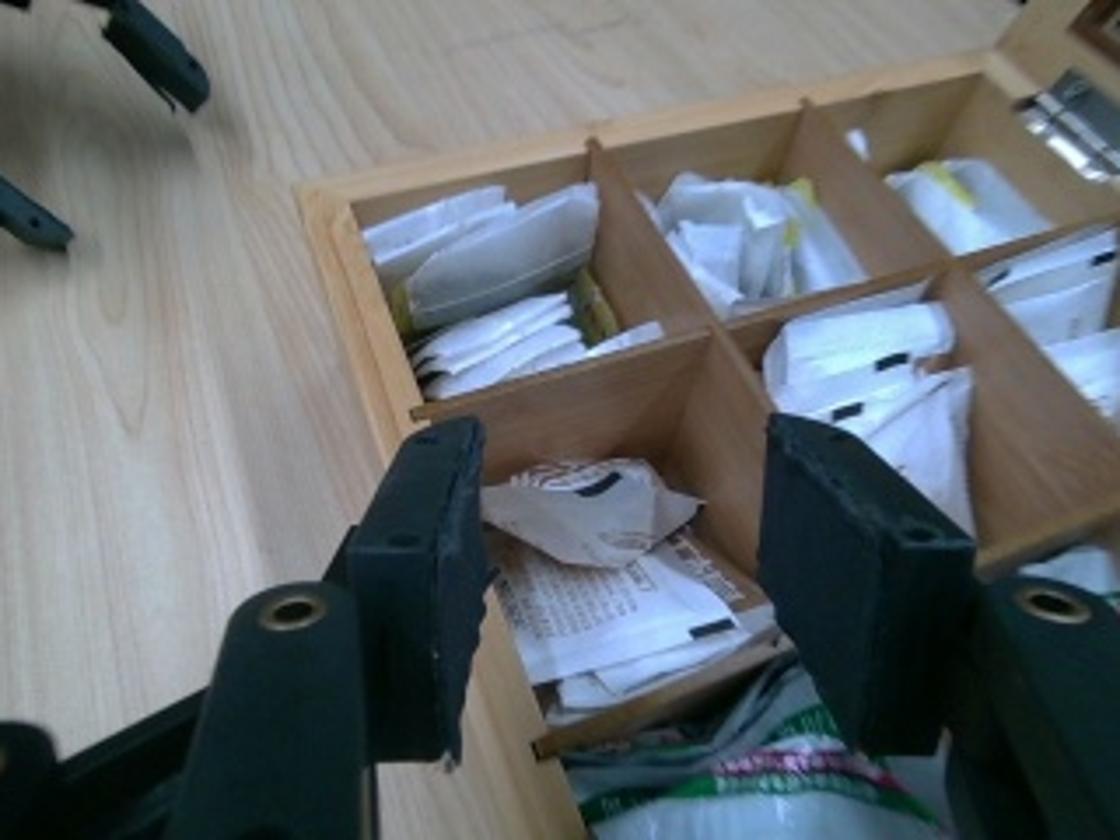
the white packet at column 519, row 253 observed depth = 0.204 m
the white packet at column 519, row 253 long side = 0.057 m
